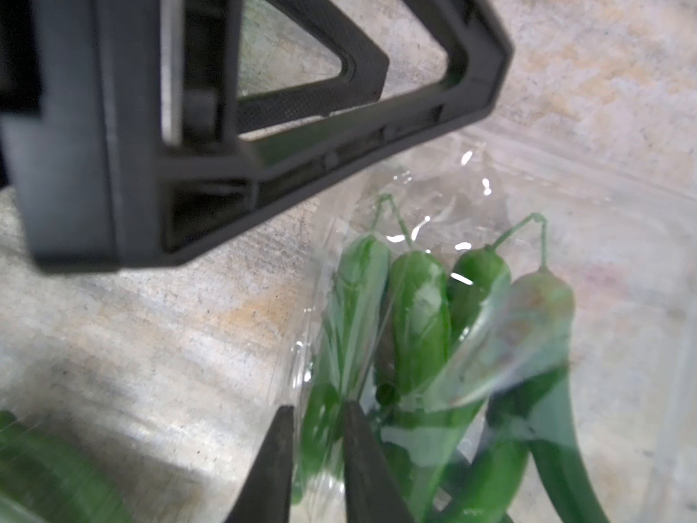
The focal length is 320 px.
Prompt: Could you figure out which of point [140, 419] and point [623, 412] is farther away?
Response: Point [623, 412].

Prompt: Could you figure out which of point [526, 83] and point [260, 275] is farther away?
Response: Point [526, 83].

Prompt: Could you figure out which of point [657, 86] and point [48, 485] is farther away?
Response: Point [657, 86].

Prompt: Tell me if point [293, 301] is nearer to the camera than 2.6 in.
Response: No.

